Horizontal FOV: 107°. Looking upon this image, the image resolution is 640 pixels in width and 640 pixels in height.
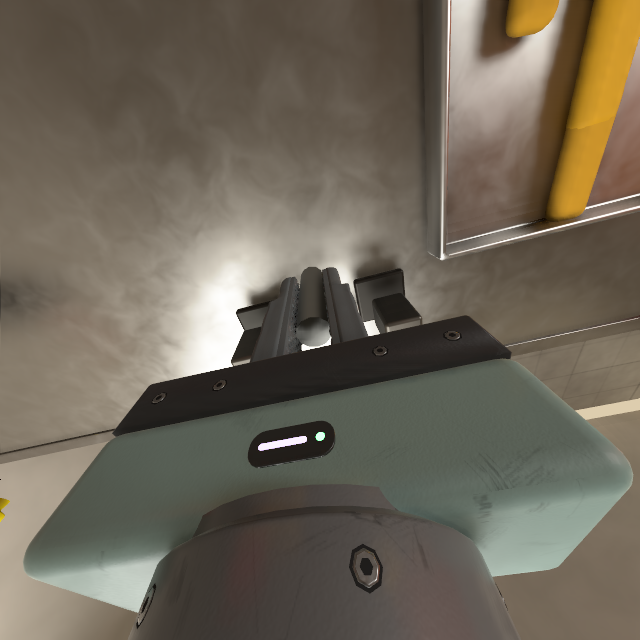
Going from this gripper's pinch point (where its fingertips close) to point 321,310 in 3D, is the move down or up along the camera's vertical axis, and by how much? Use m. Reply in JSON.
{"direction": "down", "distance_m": 0.020}

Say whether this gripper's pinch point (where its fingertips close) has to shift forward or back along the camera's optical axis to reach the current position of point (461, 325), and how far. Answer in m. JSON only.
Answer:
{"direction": "back", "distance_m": 0.114}

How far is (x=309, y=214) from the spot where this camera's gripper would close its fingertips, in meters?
0.282

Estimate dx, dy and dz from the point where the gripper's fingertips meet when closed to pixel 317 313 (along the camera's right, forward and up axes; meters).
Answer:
(0.005, -0.056, -0.022)

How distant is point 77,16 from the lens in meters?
0.291

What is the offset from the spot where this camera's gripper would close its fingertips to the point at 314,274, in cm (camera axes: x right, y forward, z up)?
(0.2, -0.3, 0.9)

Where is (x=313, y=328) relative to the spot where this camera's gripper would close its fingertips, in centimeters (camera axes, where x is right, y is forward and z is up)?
(0.2, -5.6, -3.0)

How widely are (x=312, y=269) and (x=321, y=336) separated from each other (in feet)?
0.259

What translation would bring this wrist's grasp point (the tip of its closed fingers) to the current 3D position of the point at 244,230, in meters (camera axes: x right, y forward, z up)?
(-0.130, 0.240, 0.136)

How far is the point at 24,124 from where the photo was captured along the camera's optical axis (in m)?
0.339

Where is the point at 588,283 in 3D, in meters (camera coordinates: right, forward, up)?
(0.579, 0.507, 0.079)

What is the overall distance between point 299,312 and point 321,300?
0.054 feet

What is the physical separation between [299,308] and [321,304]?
0.014 m

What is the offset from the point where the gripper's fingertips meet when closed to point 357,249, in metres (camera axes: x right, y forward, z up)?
(0.078, 0.266, 0.109)

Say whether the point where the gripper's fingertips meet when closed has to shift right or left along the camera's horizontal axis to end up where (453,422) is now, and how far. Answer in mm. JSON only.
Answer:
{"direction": "right", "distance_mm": 32}

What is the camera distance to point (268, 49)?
0.312 metres

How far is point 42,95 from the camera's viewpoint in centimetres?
32.5

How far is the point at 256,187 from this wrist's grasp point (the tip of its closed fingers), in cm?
30.1

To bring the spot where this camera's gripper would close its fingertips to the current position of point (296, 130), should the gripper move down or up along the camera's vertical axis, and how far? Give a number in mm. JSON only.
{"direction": "up", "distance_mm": 261}

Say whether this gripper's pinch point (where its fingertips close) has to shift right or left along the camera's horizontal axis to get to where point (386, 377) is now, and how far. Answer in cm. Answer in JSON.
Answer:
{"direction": "right", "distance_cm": 2.3}
